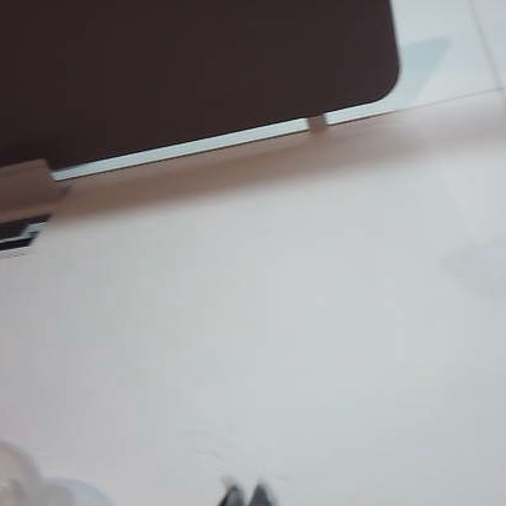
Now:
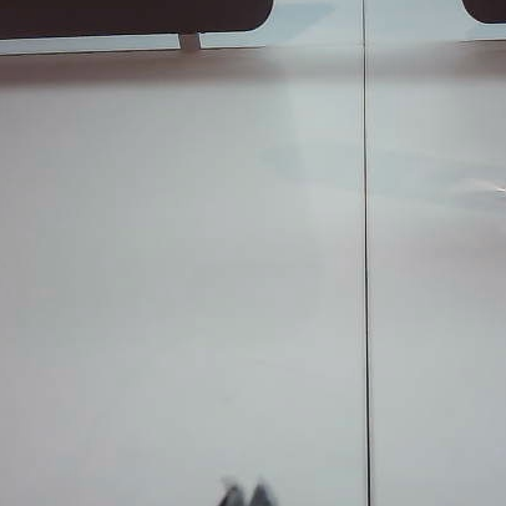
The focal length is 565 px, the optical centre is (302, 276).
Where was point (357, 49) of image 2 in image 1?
[497, 97]
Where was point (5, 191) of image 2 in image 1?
[204, 345]
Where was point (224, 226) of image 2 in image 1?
[439, 371]
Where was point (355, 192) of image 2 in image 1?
out of view
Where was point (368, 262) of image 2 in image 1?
out of view
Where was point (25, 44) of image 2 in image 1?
[159, 151]
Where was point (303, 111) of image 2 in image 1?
[466, 196]
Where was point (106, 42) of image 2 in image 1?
[234, 136]
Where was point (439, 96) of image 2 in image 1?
out of view
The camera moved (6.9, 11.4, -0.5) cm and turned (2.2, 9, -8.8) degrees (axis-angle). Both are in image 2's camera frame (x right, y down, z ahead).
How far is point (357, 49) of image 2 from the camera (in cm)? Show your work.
Match in image 1: (497, 97)
Lens distortion: small
Corrected for the turn = (497, 97) rotated by (-2.2, -9, 8.8) degrees = (423, 151)
Shift in y = 151 - 49 = 102 px
Pixels from centre = 151 - 276 = -125 px
Depth = (focal length · move down - pixels from centre · move ahead) / shift = (565 · 11.4 - (-125) · (-0.5)) / 102 = (6441 - 62.5) / 102 = 6378.5 / 102 = 62.5 cm
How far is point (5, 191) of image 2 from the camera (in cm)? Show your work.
Match in image 1: (204, 345)
Lens distortion: small
Corrected for the turn = (204, 345) rotated by (-2.2, -9, 8.8) degrees = (97, 347)
Shift in y = 347 - 191 = 156 px
Pixels from centre = 347 - 276 = 71 px
Depth = (focal length · move down - pixels from centre · move ahead) / shift = (565 · 11.4 - 71 · (-0.5)) / 156 = (6441 - (-35.5)) / 156 = 6476.5 / 156 = 41.5 cm
